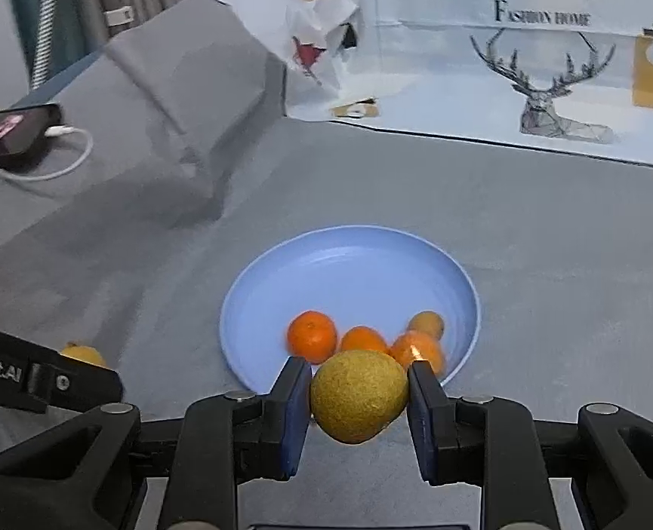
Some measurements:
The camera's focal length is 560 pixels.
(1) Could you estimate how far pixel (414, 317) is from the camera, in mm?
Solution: 419 mm.
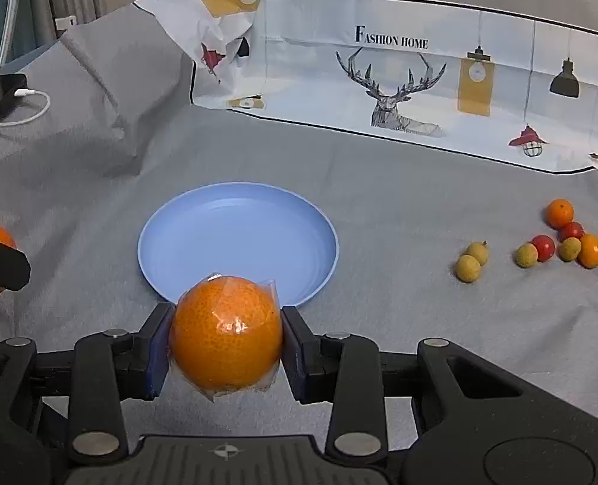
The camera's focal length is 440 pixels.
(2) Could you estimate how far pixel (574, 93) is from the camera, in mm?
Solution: 628 mm.
